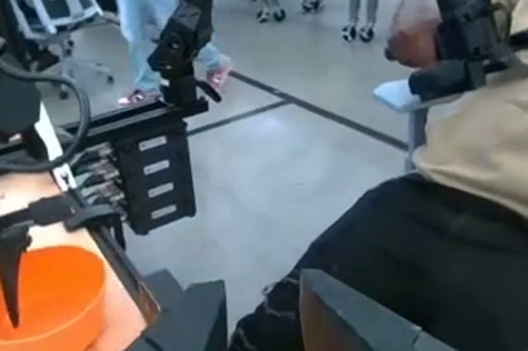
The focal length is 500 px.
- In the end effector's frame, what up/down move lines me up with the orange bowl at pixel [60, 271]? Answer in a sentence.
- The up/down offset of the orange bowl at pixel [60, 271] from the tool axis, in gripper coordinates, is 162 millimeters down.
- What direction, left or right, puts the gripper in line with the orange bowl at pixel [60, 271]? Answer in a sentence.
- The side of the gripper that the orange bowl at pixel [60, 271] is on is the left.
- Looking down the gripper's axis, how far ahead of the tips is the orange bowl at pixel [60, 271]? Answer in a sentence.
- Counting only the direction the gripper points, the orange bowl at pixel [60, 271] is ahead of the jaw tips by 311 millimeters.
